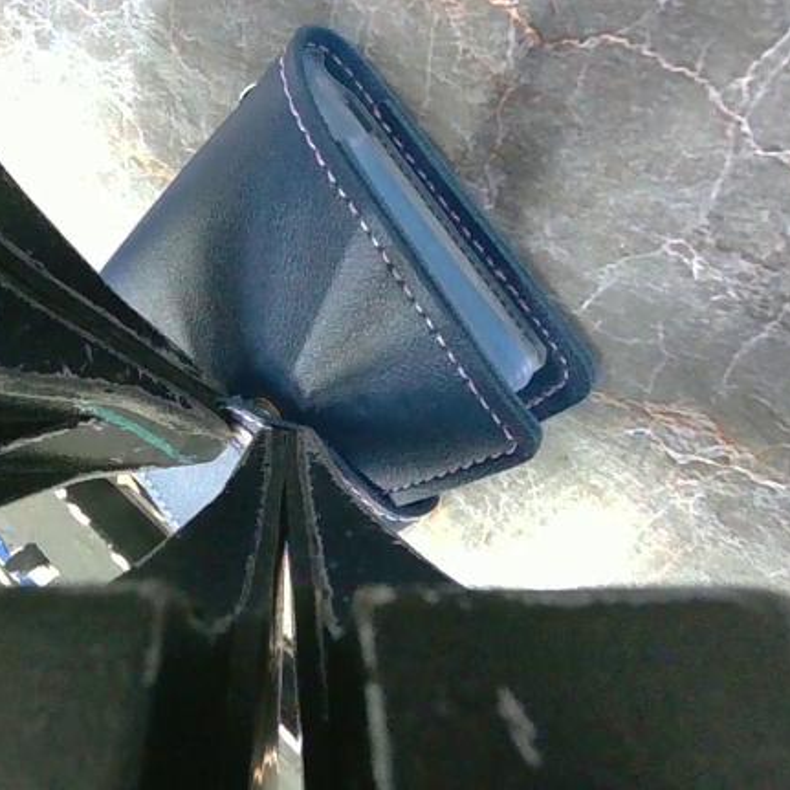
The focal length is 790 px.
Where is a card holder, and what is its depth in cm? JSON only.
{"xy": [318, 263], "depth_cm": 13.3}
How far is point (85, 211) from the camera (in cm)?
19.2
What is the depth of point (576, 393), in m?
0.125
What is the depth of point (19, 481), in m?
0.140
